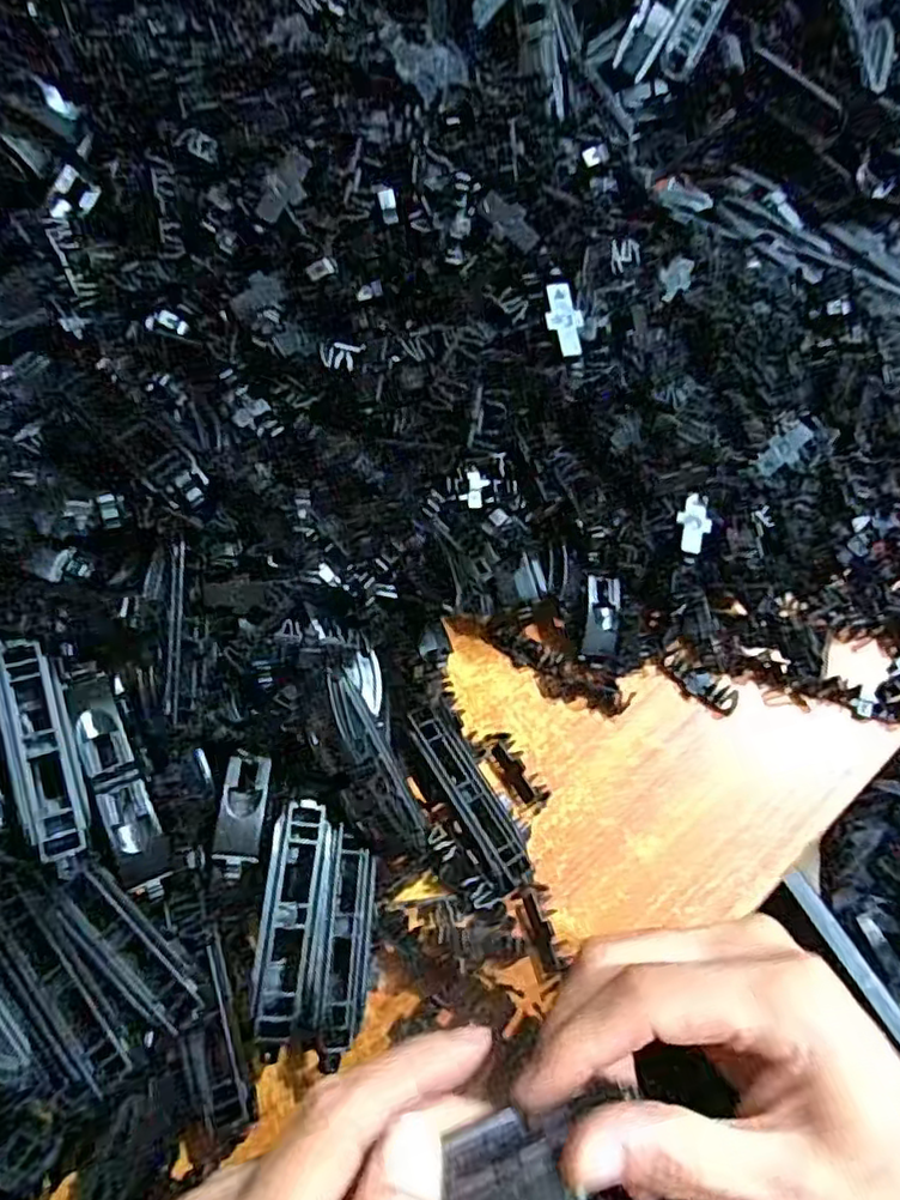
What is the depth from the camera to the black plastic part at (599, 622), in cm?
30.8
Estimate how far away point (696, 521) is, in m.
0.296
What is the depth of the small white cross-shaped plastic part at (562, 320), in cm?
26.4
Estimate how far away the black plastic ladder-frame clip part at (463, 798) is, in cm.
27.6
